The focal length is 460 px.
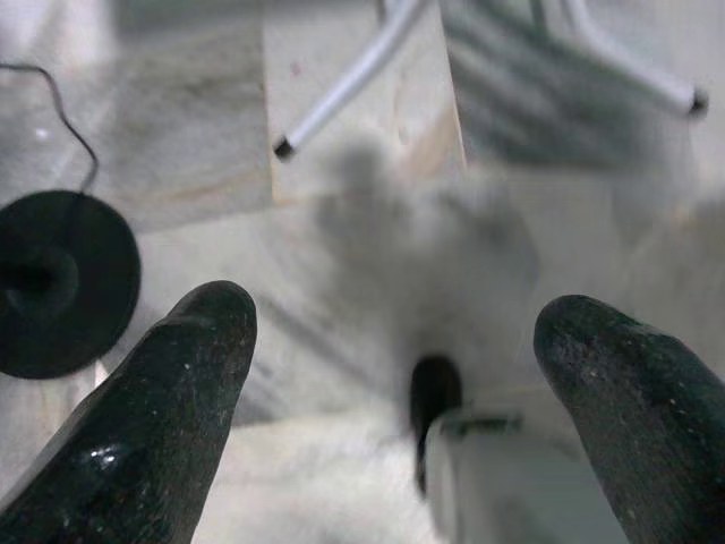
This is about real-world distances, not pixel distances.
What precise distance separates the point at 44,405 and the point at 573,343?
2.660ft

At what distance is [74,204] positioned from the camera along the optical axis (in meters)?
0.70

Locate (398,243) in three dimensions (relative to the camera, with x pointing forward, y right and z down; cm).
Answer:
(66.6, 4.3, -4.0)

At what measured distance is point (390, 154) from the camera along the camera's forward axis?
0.68m

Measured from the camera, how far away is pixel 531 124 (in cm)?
67.3

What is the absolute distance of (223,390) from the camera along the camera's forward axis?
0.08 meters

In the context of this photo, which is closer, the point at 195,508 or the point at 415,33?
the point at 195,508

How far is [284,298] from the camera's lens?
670mm

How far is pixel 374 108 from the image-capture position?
69.4 cm

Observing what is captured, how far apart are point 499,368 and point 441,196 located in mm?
255

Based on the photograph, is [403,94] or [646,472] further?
[403,94]

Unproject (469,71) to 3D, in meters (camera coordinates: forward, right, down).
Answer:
(0.690, 0.151, -0.298)

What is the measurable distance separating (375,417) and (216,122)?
505 millimetres

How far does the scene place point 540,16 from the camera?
691mm

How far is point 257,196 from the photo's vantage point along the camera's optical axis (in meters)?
0.69

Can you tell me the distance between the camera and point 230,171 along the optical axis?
2.310 ft

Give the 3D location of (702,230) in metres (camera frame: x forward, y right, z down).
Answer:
(0.634, 0.461, -0.056)

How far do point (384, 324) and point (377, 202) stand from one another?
17.8cm

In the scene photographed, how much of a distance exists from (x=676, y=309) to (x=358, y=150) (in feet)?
1.62

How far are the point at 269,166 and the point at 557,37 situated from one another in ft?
1.55

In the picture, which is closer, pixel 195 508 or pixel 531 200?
pixel 195 508
